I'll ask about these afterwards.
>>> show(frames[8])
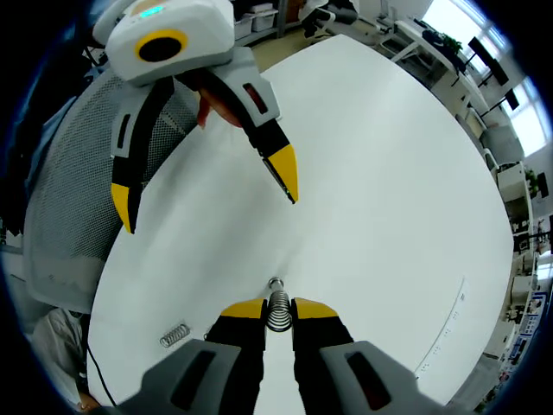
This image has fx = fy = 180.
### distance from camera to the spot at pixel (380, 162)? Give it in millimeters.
237 millimetres.

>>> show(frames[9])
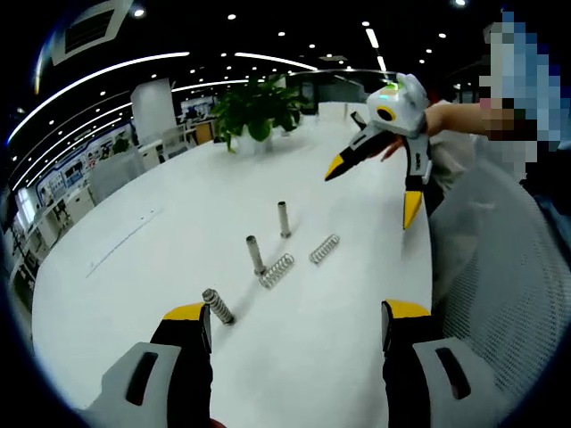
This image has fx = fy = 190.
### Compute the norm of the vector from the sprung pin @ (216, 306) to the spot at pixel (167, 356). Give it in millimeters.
114 millimetres.

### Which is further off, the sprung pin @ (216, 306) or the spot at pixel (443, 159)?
The spot at pixel (443, 159).

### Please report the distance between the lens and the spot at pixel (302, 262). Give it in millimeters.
251 millimetres.

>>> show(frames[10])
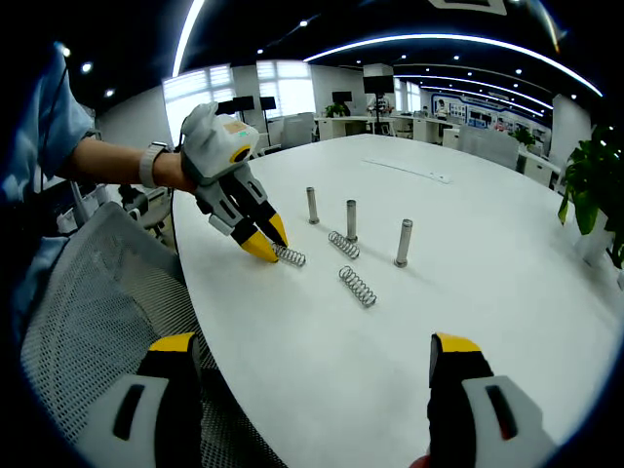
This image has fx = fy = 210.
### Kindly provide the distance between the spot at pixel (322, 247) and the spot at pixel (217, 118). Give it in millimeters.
206 millimetres.

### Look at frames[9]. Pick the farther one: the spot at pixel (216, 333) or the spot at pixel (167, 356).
The spot at pixel (216, 333).

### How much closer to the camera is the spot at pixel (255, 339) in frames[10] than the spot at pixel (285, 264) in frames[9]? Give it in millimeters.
73 millimetres.

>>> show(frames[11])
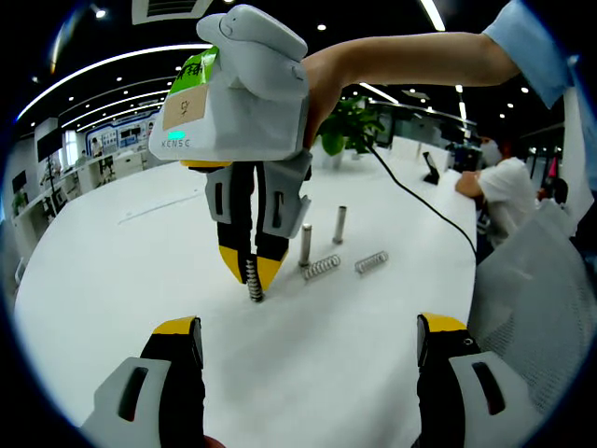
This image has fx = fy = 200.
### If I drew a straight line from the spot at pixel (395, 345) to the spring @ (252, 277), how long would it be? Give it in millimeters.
158 millimetres.

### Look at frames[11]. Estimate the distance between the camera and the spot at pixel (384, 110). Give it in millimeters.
4977 millimetres.

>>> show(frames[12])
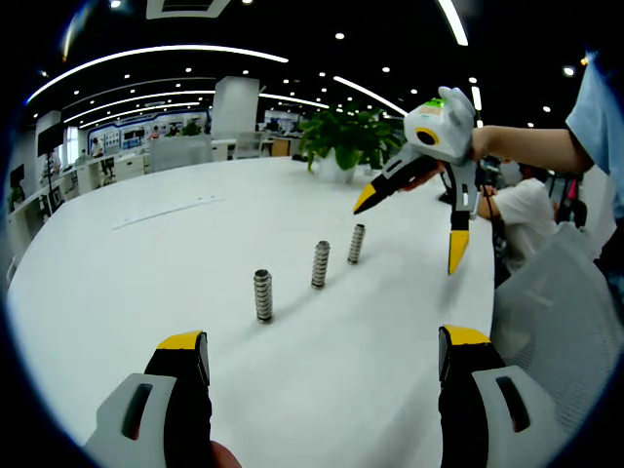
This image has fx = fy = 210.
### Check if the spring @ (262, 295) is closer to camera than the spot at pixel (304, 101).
Yes.

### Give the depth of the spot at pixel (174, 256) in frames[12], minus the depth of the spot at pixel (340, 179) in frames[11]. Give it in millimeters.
-361 millimetres.

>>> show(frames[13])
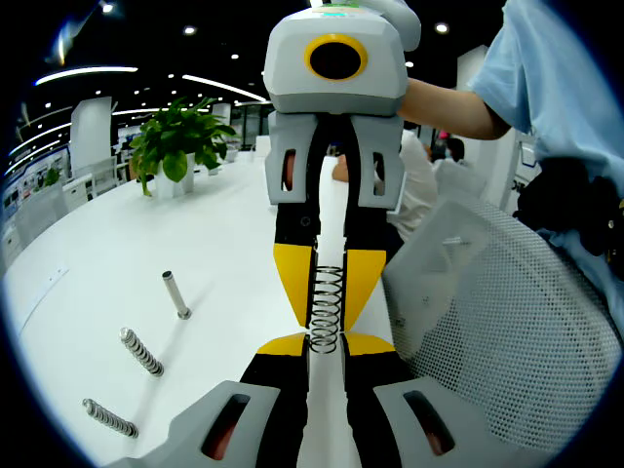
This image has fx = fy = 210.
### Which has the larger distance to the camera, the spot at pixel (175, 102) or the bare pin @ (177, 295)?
The spot at pixel (175, 102).

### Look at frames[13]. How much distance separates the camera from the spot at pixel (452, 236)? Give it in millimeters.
213 millimetres.

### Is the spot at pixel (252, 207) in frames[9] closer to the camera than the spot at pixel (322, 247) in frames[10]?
No.

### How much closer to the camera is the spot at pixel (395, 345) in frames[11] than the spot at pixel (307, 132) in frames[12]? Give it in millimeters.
560 millimetres.

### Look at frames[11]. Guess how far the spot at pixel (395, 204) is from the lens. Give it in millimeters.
466 millimetres.

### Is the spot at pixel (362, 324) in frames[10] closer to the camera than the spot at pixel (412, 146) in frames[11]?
Yes.

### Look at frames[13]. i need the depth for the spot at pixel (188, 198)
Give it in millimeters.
516 millimetres.

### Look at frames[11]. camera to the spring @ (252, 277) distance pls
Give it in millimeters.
181 millimetres.

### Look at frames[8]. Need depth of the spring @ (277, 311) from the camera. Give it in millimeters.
96 millimetres.

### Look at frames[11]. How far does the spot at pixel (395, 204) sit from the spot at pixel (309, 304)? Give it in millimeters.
373 millimetres.

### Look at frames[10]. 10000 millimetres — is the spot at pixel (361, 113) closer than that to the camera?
Yes.

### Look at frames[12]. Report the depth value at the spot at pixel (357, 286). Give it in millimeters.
253 millimetres.

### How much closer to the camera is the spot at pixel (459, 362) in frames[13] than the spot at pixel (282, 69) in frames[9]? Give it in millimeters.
4810 millimetres.

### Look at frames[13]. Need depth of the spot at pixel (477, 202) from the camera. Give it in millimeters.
190 millimetres.

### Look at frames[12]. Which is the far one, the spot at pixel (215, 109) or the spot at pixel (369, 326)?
The spot at pixel (215, 109).

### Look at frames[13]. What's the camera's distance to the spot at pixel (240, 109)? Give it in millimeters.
4829 millimetres.

